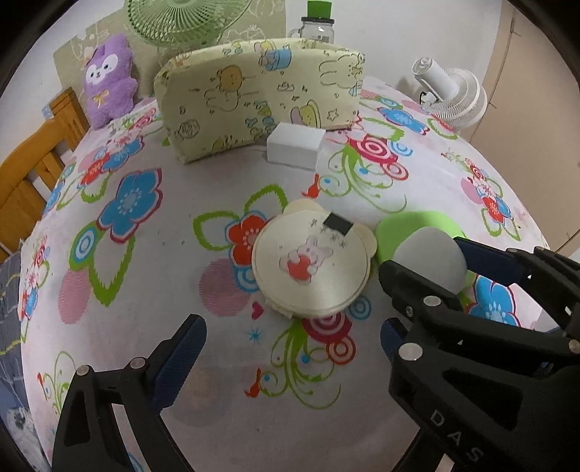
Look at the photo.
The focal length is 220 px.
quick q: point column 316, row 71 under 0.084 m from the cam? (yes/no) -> no
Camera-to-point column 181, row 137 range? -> 0.163 m
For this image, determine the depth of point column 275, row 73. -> 0.142 m
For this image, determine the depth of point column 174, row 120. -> 0.146 m
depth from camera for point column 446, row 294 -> 0.071 m
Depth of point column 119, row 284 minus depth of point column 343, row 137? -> -0.088 m
